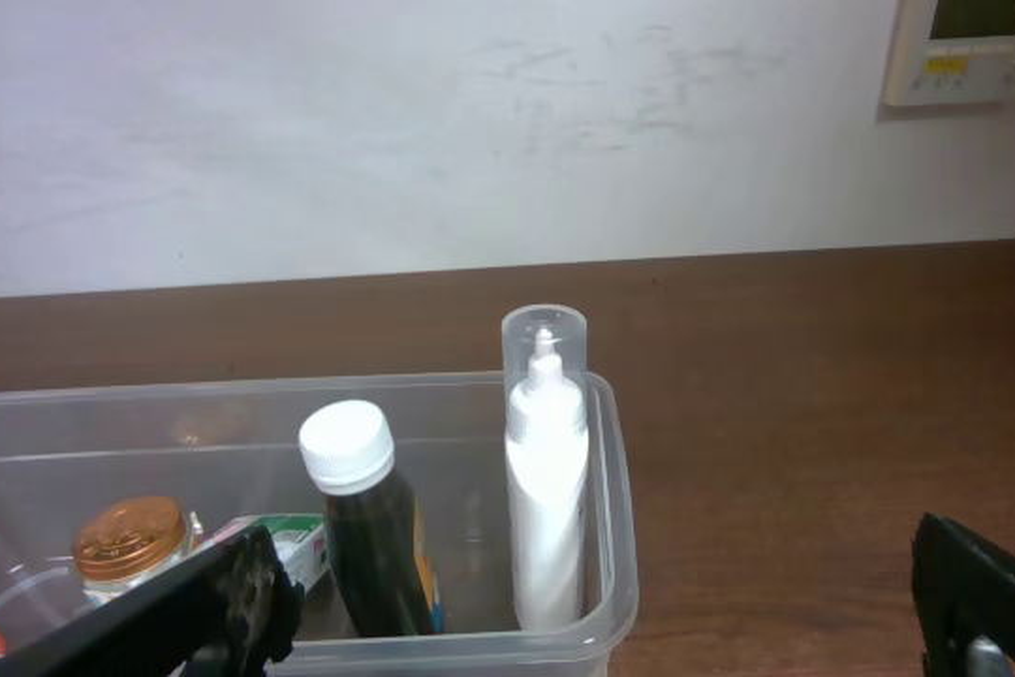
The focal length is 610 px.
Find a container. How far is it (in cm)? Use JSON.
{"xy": [81, 450], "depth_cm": 27.4}
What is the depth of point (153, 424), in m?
0.268
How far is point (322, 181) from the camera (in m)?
0.580
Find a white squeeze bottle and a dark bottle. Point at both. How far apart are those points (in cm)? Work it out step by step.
White squeeze bottle: at (542, 328), depth: about 21.1 cm
Dark bottle: at (382, 572), depth: about 21.0 cm
Difference across the image: about 10.1 cm
Depth difference = 21.1 - 21.0 = 0.1 cm
Straight-line distance = sqrt(difference across the image^2 + depth difference^2) = sqrt(10.1^2 + 0.1^2) = 10.1 cm
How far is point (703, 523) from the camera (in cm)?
31.9
